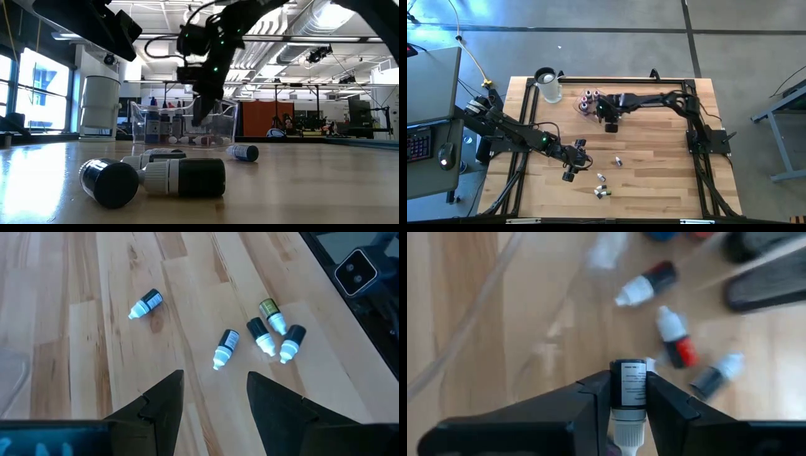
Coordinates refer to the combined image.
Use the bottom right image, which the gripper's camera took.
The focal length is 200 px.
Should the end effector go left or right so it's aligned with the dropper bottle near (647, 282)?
right
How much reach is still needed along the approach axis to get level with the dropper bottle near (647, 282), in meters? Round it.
0.06
